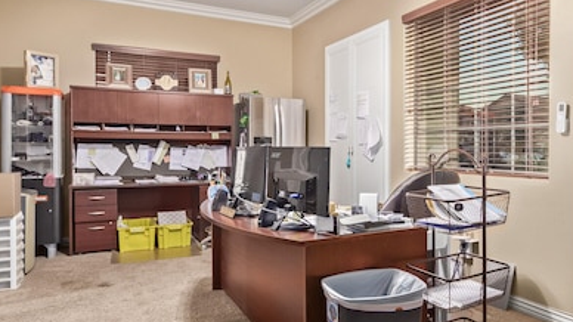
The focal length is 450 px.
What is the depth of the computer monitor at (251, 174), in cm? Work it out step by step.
Edge pixels: (256, 145), (251, 201)
Real span ~ 35.5 cm
Span in pixels = sqrt((256 - 251)**2 + (201 - 145)**2) = 56 px
Depth = focal length * real span / span in pixels = 450 * 35.5 / 56 = 285.3 cm
